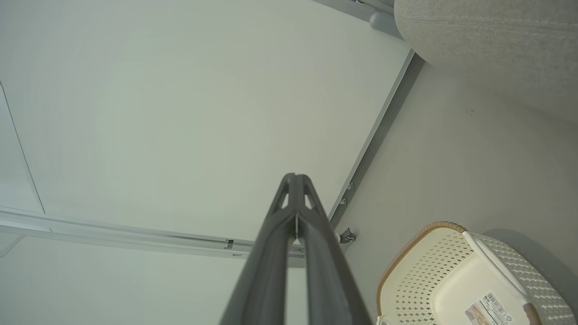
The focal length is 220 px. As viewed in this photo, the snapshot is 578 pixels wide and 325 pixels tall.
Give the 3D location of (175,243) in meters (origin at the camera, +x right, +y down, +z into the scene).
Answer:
(-0.468, 0.342, 0.916)

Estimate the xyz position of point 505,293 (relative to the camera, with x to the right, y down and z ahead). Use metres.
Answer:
(0.399, 0.241, 0.381)

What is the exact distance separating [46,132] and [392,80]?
1116 mm

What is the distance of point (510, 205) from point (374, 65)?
0.490 meters

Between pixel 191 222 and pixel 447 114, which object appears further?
pixel 191 222

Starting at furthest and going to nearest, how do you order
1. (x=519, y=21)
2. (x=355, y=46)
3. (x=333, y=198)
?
(x=333, y=198) → (x=355, y=46) → (x=519, y=21)

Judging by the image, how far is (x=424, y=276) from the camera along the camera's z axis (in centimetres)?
47.4

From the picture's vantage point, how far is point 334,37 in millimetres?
626

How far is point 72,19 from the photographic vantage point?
1.756 feet

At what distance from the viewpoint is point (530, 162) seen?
382 millimetres

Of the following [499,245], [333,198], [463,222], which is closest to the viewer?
[499,245]

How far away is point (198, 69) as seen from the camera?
2.111ft

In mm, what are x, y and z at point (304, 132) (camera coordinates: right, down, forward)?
(58, -100, 772)

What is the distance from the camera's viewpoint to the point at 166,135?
28.75 inches

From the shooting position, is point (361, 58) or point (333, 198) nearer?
point (361, 58)

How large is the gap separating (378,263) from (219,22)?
87.7 centimetres

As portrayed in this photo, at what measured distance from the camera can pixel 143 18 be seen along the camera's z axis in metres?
0.561

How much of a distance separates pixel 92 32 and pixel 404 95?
0.946 m

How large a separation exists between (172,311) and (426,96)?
109.4 centimetres

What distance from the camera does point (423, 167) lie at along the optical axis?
62.3 cm

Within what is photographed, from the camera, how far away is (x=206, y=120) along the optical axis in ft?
2.371

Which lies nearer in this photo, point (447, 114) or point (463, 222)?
point (463, 222)

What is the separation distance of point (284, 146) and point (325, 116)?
0.176 meters
